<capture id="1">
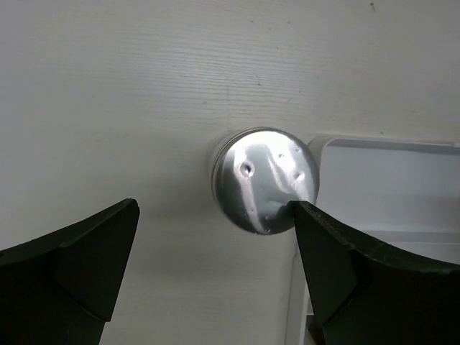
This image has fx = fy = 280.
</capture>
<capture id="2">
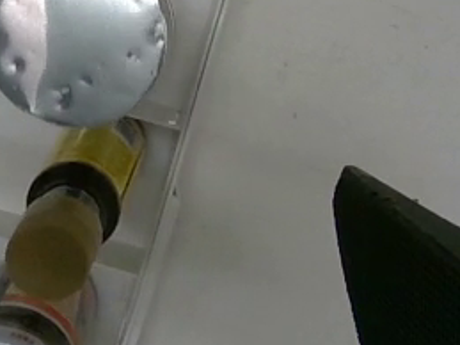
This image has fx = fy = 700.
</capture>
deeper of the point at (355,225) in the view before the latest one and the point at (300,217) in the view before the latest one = point at (355,225) in the view before the latest one
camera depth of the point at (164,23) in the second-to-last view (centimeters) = 26.8
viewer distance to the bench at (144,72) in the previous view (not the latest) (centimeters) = 27.3
